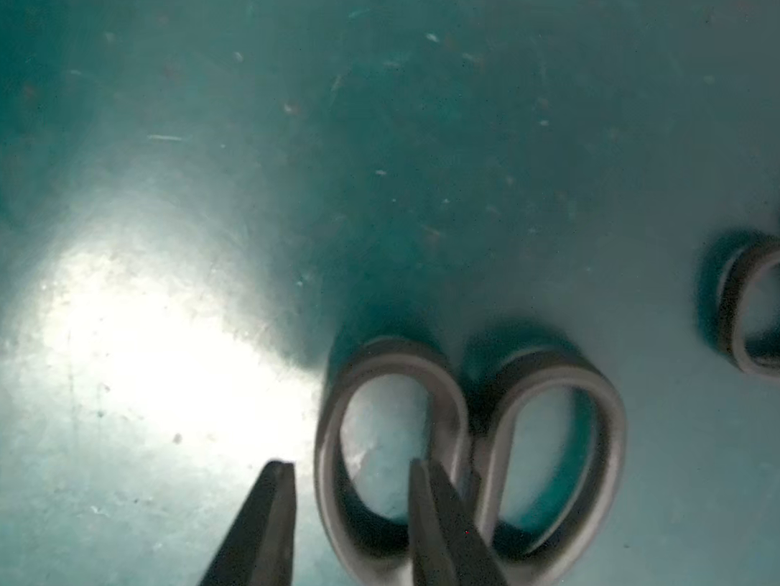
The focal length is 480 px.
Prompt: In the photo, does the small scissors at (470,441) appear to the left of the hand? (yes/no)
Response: No.

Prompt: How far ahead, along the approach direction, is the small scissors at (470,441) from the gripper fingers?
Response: 2.0 cm.

